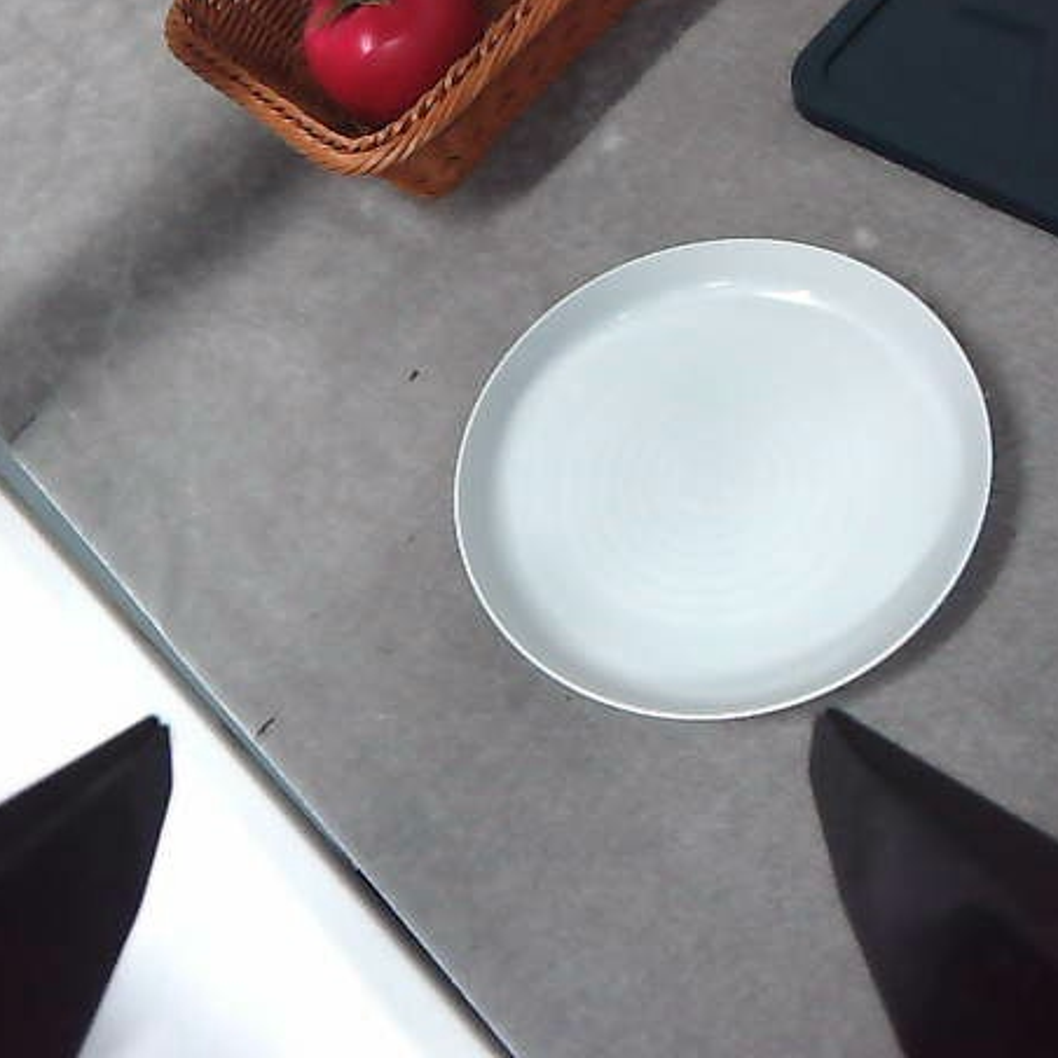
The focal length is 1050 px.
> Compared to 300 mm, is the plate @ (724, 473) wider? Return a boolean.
False
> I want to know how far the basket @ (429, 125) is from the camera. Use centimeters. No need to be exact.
43 cm
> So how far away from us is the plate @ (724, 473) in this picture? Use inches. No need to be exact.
15 in
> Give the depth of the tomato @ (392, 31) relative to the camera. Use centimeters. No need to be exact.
45 cm
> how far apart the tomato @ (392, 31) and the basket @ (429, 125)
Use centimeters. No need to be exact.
6 cm
